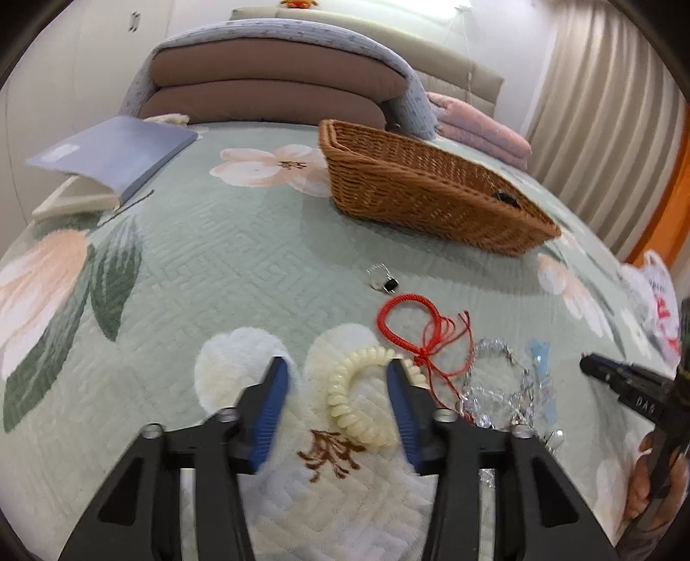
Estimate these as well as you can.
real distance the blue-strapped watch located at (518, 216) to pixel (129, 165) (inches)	no blue-strapped watch in this image
depth at the black stone (inches)	7.4
